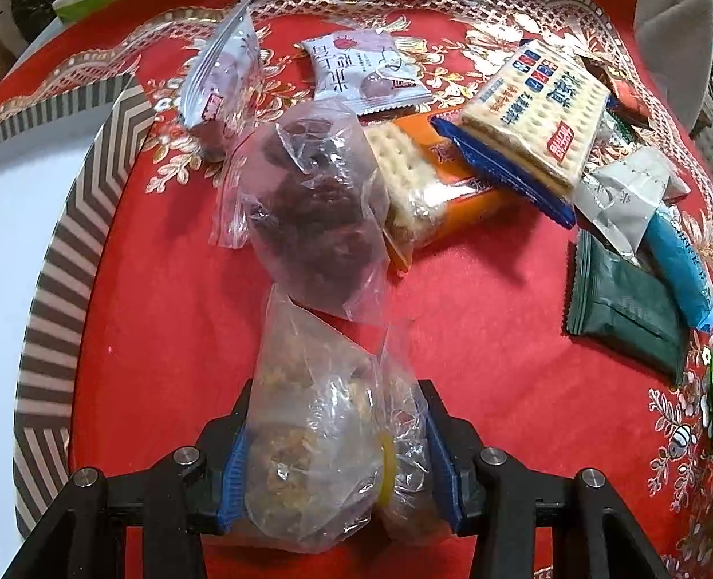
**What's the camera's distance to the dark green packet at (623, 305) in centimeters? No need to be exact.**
13 cm

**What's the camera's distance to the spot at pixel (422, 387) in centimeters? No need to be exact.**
11 cm

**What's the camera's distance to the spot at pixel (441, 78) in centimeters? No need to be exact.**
19 cm

